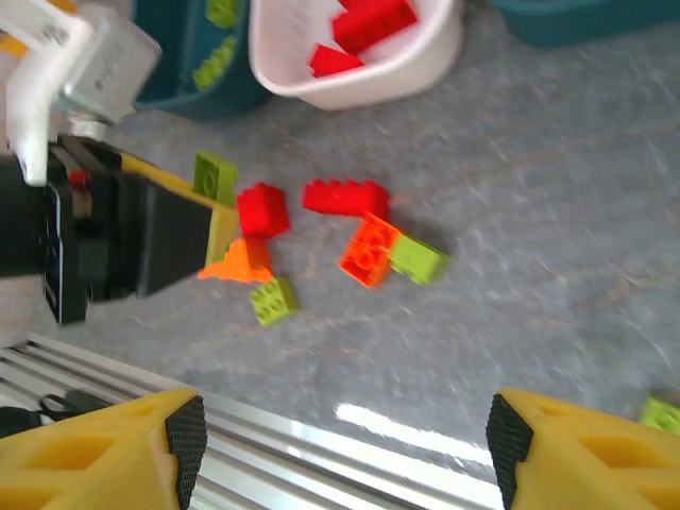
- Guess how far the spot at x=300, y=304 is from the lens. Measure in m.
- Depth: 0.360 m.
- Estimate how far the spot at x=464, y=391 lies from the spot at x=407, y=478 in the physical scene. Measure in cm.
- Roughly 7.9 cm in a straight line.
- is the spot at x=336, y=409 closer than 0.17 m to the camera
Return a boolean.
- False
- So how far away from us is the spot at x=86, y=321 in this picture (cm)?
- It's about 52.5 cm away.
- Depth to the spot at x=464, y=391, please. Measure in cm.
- It's roughly 28.4 cm from the lens.
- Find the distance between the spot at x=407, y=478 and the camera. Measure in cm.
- Close to 29.9 cm.
